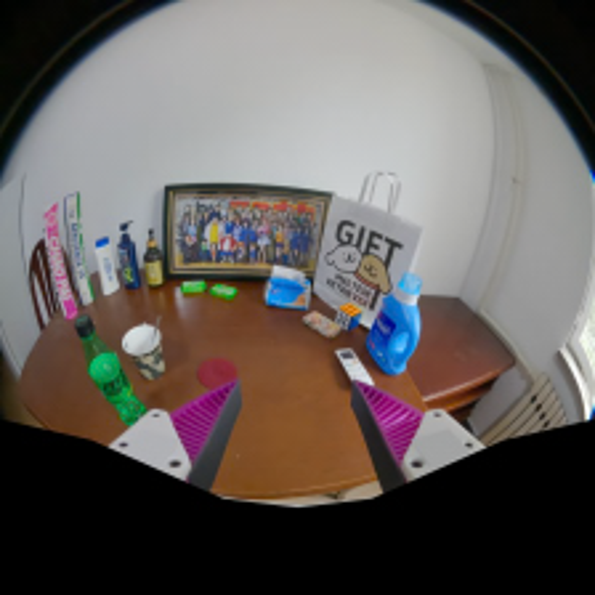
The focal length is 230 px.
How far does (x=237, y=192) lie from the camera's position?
72.4 centimetres

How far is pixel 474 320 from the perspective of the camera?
99.6 cm

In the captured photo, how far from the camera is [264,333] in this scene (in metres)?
0.624

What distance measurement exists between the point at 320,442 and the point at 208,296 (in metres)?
0.568

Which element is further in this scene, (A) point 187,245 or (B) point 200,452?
(A) point 187,245

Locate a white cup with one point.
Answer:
(142,349)

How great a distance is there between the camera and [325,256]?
752mm

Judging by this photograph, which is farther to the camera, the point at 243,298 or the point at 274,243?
the point at 274,243

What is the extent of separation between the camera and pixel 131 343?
1.322ft

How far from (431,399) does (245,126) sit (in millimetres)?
1097

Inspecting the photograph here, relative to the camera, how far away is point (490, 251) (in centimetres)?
96.6

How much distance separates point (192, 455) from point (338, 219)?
0.700 meters

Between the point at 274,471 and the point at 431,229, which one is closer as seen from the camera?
the point at 274,471

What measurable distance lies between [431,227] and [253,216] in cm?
83.1

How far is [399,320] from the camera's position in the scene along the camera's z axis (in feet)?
1.640

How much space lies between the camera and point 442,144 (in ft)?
2.437

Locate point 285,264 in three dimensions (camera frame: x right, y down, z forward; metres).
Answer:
(-0.046, -0.122, 0.866)

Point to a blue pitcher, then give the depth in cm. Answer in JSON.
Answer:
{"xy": [397, 328], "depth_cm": 50.8}

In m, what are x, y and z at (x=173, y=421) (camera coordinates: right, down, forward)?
(-0.062, 0.063, 0.092)

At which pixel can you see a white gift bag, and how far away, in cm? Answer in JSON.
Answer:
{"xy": [365, 261], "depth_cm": 65.0}

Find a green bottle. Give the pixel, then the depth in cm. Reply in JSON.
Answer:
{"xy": [115, 389], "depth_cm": 24.2}
